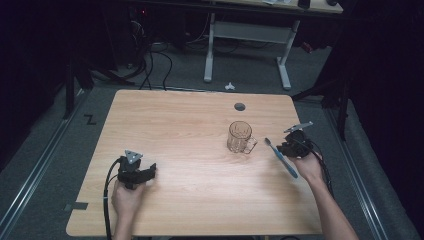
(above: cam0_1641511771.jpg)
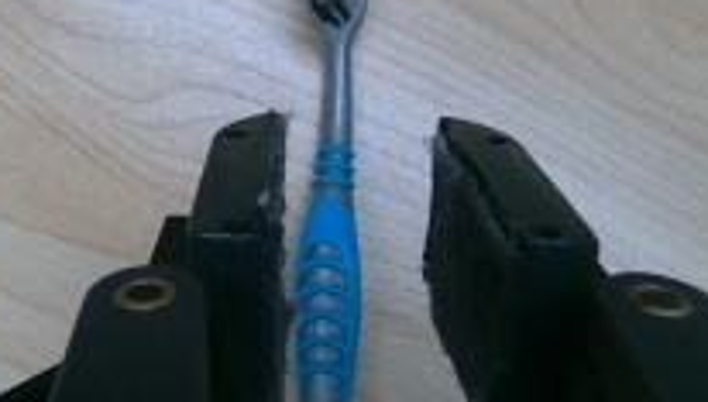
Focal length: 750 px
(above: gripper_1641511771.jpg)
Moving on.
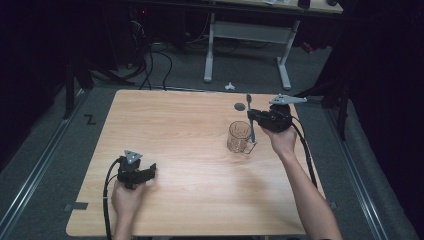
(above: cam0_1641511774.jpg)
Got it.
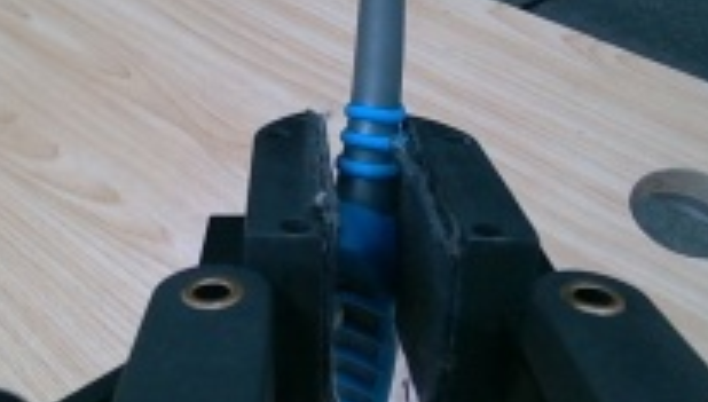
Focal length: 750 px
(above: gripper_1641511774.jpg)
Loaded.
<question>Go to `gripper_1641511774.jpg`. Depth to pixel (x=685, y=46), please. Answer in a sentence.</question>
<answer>The z-distance from the camera to pixel (x=685, y=46) is 142.1 cm.</answer>
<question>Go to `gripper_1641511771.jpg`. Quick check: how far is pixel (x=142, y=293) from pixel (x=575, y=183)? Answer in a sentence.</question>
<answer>A string stretched from pixel (x=142, y=293) to pixel (x=575, y=183) would measure 11.9 cm.</answer>
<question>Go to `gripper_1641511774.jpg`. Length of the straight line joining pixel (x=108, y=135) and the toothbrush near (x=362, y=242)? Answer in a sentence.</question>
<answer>A straight line from pixel (x=108, y=135) to the toothbrush near (x=362, y=242) would be 30.8 cm long.</answer>
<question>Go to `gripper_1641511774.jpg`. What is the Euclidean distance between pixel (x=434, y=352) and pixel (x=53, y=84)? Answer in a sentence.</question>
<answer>Pixel (x=434, y=352) and pixel (x=53, y=84) are 37.4 cm apart.</answer>
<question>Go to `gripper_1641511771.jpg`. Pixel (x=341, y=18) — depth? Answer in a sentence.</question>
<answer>The z-distance from the camera to pixel (x=341, y=18) is 15.9 cm.</answer>
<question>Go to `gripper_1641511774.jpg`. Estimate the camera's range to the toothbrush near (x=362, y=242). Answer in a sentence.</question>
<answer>The distance from the camera to the toothbrush near (x=362, y=242) is 9.7 cm.</answer>
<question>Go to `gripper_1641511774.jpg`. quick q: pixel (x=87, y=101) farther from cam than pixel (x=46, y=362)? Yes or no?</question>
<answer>Yes.</answer>
